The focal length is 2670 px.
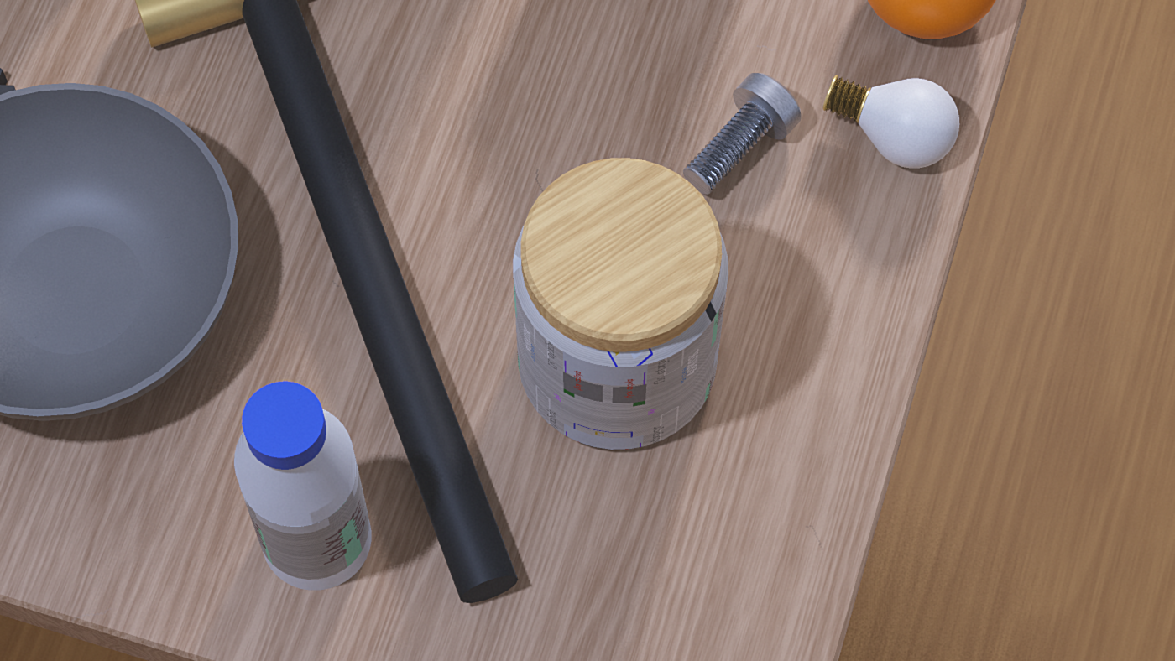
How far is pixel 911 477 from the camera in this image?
2.064 metres

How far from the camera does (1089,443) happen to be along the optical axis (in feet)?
6.808

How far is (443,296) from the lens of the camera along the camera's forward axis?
1.150 meters

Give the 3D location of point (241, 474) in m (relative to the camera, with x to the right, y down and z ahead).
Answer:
(-0.131, 0.054, 1.012)

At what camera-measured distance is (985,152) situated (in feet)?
7.129

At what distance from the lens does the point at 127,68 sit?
1.193m

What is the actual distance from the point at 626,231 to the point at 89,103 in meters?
0.258

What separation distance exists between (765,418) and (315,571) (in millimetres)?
201

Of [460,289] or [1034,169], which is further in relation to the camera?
[1034,169]

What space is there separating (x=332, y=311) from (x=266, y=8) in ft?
0.460

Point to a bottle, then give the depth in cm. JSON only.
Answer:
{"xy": [302, 487], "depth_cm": 100.0}

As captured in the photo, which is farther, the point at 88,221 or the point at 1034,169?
the point at 1034,169

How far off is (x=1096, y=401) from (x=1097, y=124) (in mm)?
243

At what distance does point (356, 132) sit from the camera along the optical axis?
1.181 meters

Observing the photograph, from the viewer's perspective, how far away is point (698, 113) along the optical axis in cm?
118.5

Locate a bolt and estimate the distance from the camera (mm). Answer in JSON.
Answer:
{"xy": [744, 129], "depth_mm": 1158}

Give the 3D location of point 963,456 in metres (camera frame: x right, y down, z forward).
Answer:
(0.291, 0.098, 2.070)

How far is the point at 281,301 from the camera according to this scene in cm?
114.9

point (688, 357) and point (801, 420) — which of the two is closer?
point (688, 357)
